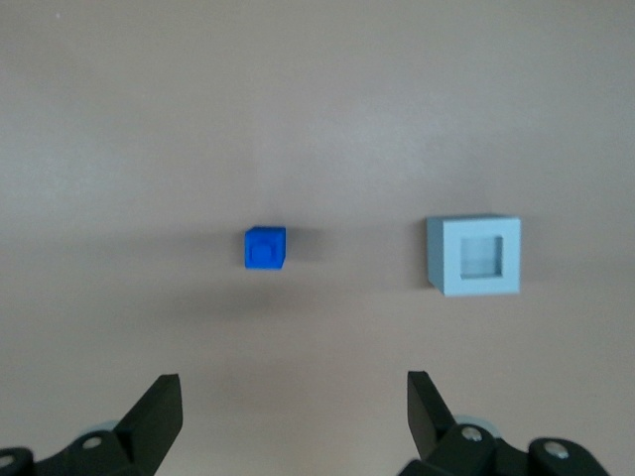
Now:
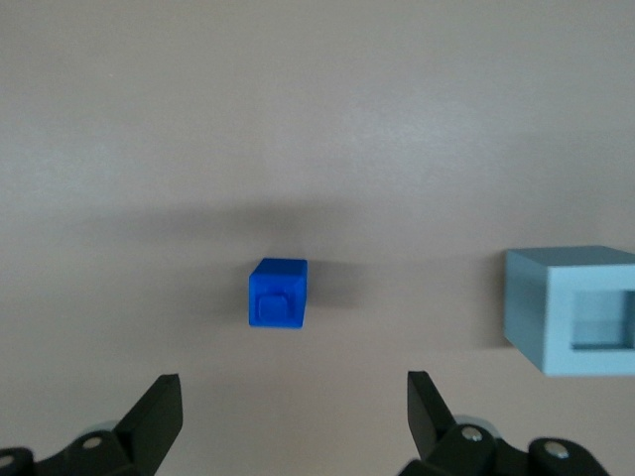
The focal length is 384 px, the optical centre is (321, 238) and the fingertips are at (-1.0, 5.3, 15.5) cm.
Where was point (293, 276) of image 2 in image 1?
[275, 233]
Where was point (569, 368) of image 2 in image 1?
[459, 290]
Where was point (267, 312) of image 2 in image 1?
[257, 257]
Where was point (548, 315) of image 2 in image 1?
[444, 255]
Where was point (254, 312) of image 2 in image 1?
[248, 257]
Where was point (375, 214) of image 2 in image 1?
[333, 193]
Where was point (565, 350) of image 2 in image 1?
[456, 278]
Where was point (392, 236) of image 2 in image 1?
[345, 209]
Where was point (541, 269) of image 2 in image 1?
[440, 224]
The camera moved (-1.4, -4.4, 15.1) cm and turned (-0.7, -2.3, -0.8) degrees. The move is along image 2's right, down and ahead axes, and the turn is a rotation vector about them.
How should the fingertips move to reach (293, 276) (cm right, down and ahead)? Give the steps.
In image 1: (275, 233)
Lens distortion: small
With the camera's turn undone = (275, 233) rotated by (0.7, 2.3, 0.8) degrees = (291, 228)
Disparity in y = 228 - 276 = -48 px
Pixels from centre = 228 - 238 = -10 px
Depth = (focal length × move down - pixels from centre × move ahead) / disparity = (384 × (-4.4) - (-10) × 15.1) / (-48) = (-1689.6 - (-151)) / (-48) = -1538.6 / (-48) = 32.1 cm
Right of the camera = (x - centre x) × depth / focal length = (293 - 321) × 32.1 / 384 = -2.3 cm
Down from the camera = (y - centre y) × depth / focal length = (276 - 238) × 32.1 / 384 = 3.2 cm
From the fingertips = (right, down, depth) - fingertips = (-2.3, 3.2, 32.1) - (-1.0, 5.3, 15.5) = (-1.3, -2.1, 16.6) cm
Is that point where the fingertips would close? no
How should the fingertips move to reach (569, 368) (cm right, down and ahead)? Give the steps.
In image 1: (459, 290)
Lens distortion: small
With the camera's turn undone = (459, 290) rotated by (0.7, 2.3, 0.8) degrees = (476, 288)
Disparity in x = 476 - 569 = -93 px
Pixels from centre = 476 - 321 = 155 px
Depth = (focal length × move right - pixels from centre × move ahead) / disparity = (384 × (-1.4) - 155 × 15.1) / (-93) = (-537.6 - 2340.5) / (-93) = -2878.1 / (-93) = 30.9 cm
Right of the camera ≈ 20.1 cm
Down from the camera ≈ 10.6 cm
From the fingertips = (right, down, depth) - fingertips = (20.1, 10.6, 30.9) - (-1.0, 5.3, 15.5) = (21.1, 5.3, 15.4) cm
Is that point where the fingertips would close? no
